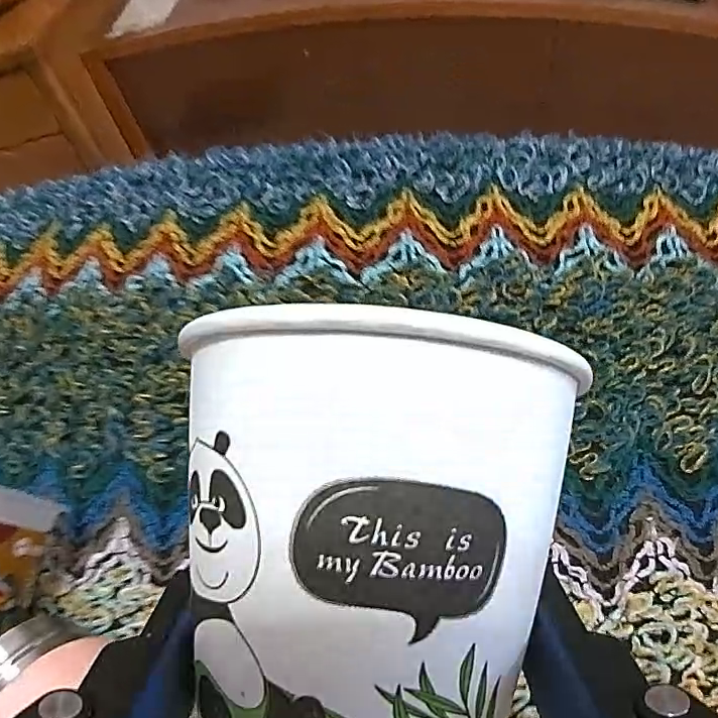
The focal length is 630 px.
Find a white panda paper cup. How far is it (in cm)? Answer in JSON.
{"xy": [375, 461], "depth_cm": 7.5}
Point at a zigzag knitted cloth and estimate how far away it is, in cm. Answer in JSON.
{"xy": [717, 519], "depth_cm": 19.8}
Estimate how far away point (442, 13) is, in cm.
86.1
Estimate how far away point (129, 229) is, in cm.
29.6
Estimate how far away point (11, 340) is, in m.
0.277
